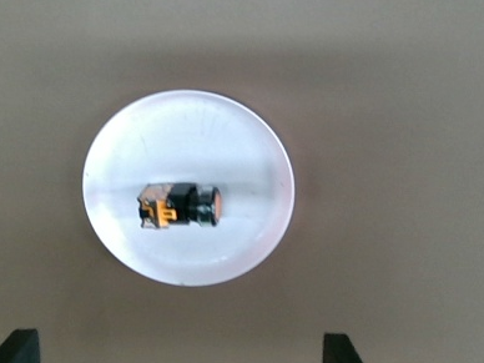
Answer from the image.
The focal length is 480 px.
The side-to-side move that centers the gripper on the orange switch seen at (179, 206) is 1.9 cm to the left.
The forward offset of the pink plate seen at (191, 124) from the gripper's fingertips along the tool axis is 26.6 cm.
Only counting the approach direction, the orange switch seen at (179, 206) is forward of the fingertip plane by 24.4 cm.
